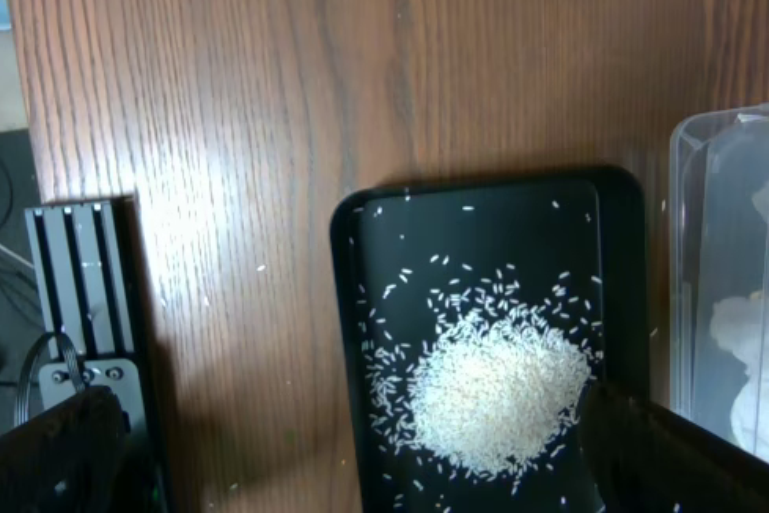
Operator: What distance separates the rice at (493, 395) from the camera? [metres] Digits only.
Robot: 0.359
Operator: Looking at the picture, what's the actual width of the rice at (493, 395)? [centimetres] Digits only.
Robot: 11.1
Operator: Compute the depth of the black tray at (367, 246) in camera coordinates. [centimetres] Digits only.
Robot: 34.7
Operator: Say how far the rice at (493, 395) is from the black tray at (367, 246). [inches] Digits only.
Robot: 5.5
